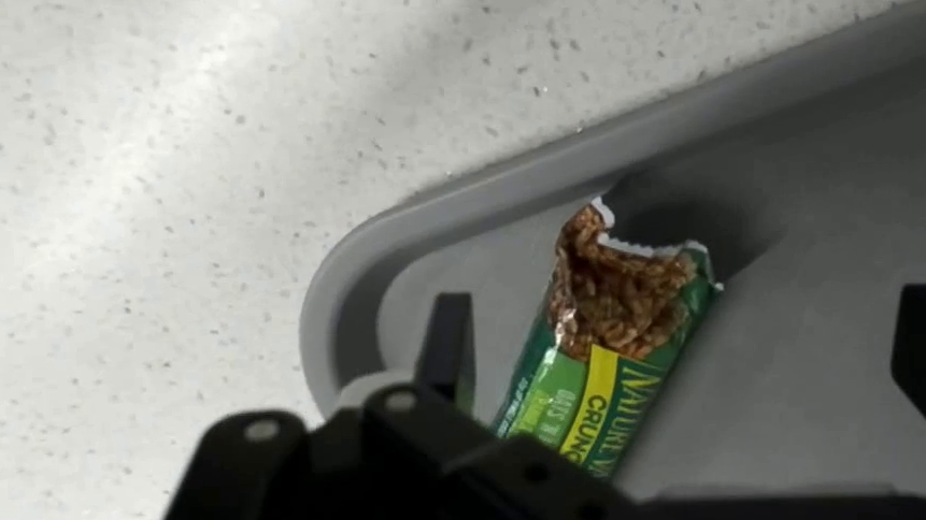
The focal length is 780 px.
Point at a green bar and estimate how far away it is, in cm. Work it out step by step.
Position in the image: (616, 326)
Opposite edges: (539, 311), (670, 373)
Size in the image = √((670 - 539)² + (373 - 311)²) = 145 px
True size ≈ 4.1 cm
Distance from the camera = focal length × true size / size in the image = 780 × 4.1 / 145 = 22.1 cm
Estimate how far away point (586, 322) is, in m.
0.215
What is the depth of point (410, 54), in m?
0.221
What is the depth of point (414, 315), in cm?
25.3
